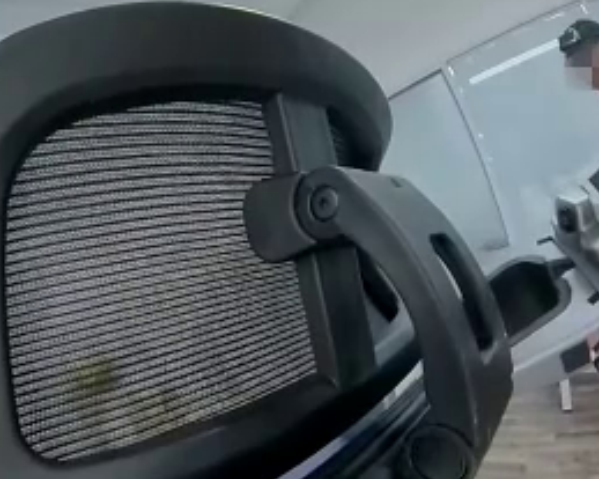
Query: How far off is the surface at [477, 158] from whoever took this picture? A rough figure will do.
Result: 2.4m.
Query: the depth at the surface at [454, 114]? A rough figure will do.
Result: 2.5m.
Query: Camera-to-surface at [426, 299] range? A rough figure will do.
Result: 0.1m.
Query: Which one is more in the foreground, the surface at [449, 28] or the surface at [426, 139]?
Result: The surface at [449, 28].
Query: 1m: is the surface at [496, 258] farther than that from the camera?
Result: Yes.
